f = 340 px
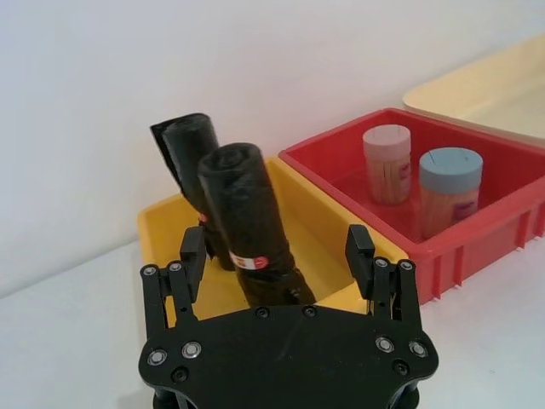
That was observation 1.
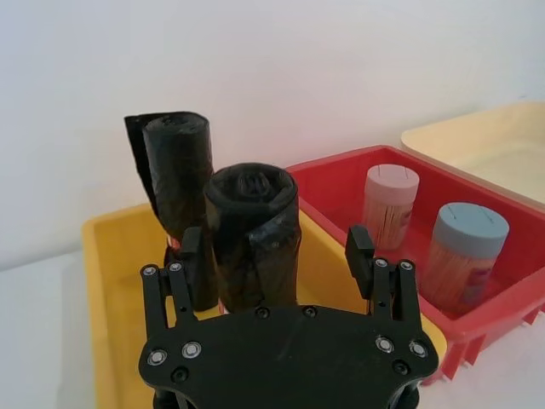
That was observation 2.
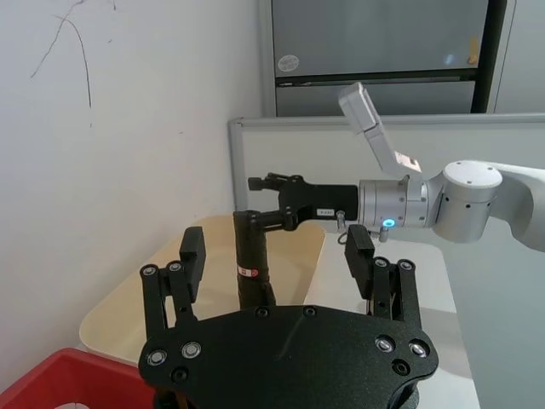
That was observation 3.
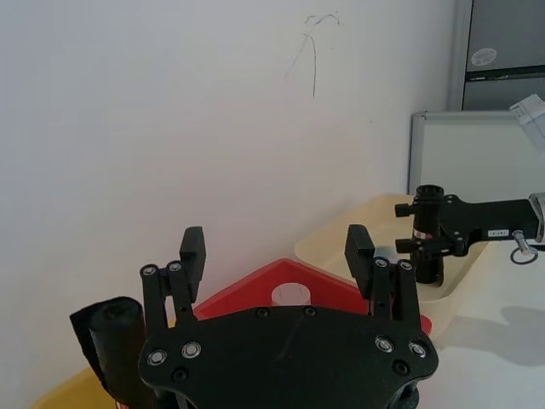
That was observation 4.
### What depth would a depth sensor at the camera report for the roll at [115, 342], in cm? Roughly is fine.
27 cm

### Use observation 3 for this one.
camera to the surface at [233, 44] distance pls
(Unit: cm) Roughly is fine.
89 cm

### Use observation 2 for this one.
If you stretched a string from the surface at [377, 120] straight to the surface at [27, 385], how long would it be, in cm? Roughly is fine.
52 cm

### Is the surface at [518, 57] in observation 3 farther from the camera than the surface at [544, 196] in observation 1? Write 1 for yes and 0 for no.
1

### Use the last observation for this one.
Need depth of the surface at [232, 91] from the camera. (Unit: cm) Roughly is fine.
49 cm

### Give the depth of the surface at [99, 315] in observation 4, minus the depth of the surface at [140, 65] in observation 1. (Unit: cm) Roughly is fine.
-9 cm

